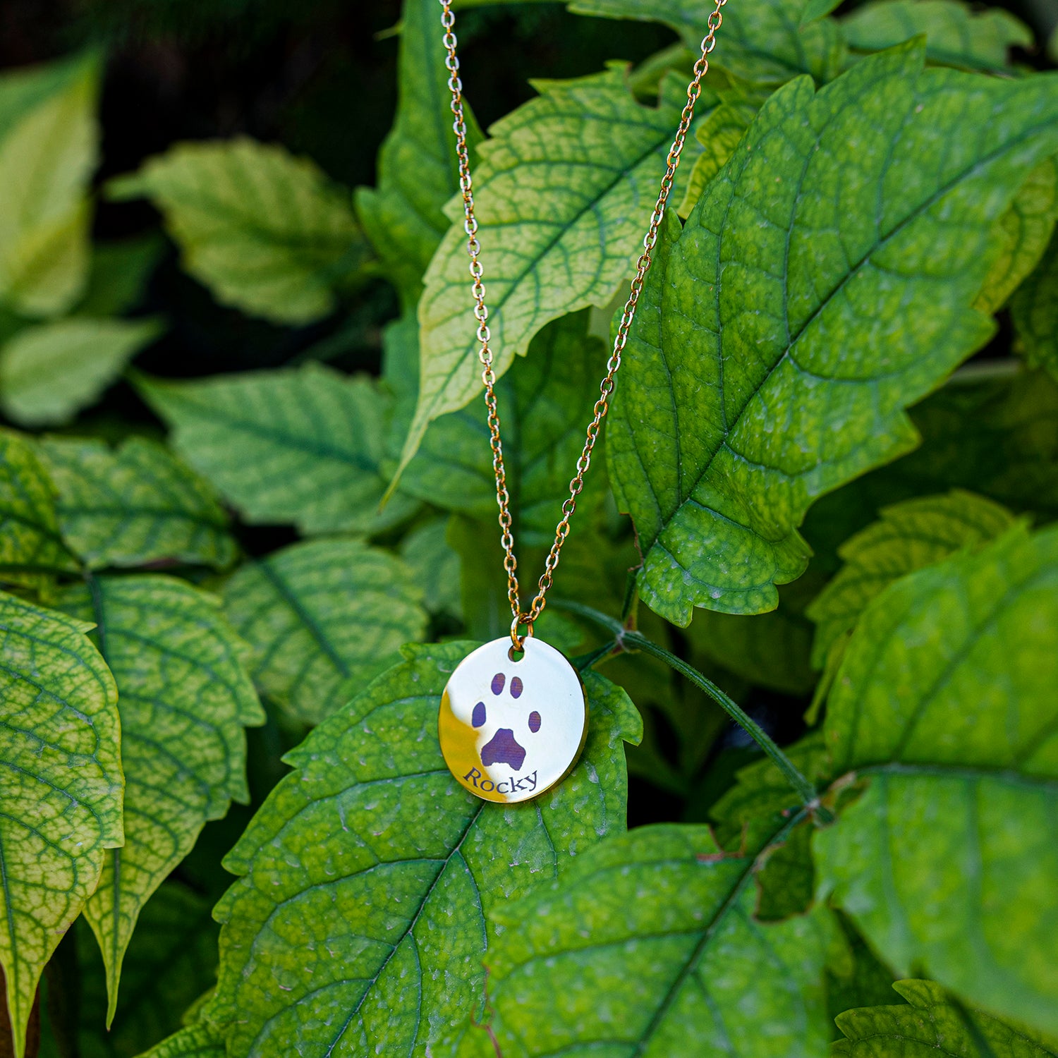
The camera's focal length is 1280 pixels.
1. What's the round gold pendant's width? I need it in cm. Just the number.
1.8
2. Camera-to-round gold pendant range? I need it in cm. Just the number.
15.8
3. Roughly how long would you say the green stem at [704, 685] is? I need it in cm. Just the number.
3.9
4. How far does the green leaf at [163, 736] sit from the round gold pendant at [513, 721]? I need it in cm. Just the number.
4.9
